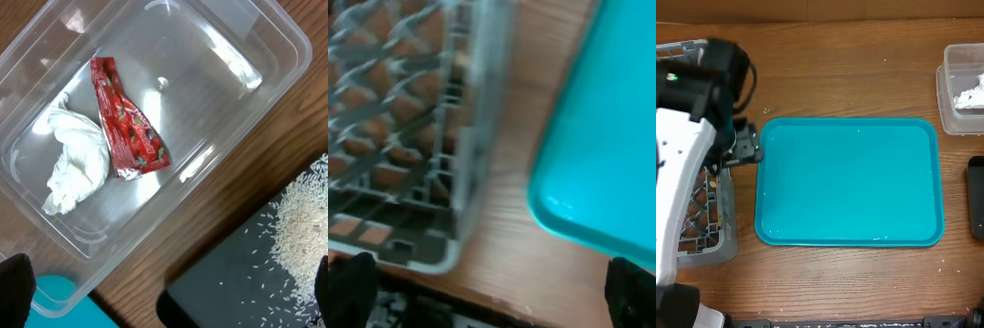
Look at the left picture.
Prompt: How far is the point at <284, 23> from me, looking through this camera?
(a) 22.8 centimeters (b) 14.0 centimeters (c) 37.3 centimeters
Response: (a) 22.8 centimeters

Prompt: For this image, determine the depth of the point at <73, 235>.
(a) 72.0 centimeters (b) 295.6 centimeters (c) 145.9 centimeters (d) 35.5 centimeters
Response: (d) 35.5 centimeters

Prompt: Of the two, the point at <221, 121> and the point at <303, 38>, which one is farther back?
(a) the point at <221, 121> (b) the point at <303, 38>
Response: (a) the point at <221, 121>

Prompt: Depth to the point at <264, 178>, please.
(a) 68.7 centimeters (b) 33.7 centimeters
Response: (b) 33.7 centimeters

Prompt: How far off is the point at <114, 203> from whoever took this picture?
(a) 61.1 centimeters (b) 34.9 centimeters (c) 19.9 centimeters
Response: (b) 34.9 centimeters

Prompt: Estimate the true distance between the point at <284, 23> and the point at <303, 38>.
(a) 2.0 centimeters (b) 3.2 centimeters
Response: (a) 2.0 centimeters

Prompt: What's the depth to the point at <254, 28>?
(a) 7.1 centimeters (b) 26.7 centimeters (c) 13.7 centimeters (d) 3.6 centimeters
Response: (b) 26.7 centimeters

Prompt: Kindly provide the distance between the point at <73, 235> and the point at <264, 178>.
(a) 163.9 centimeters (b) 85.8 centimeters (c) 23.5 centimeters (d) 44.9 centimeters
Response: (c) 23.5 centimeters

